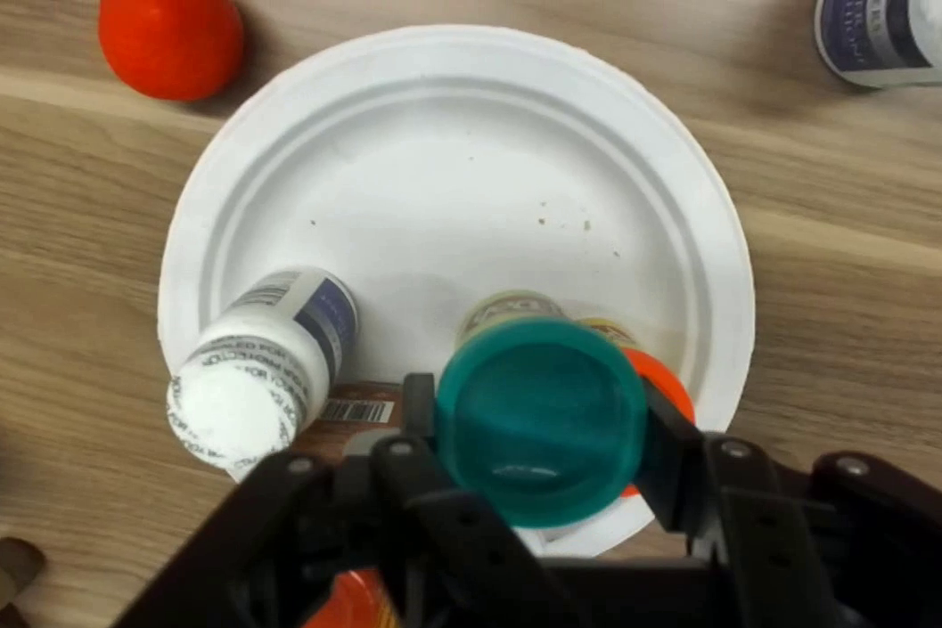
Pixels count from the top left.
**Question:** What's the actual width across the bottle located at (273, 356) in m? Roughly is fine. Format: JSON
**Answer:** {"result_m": 0.04}

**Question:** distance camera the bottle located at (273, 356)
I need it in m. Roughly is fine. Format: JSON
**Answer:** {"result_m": 0.19}

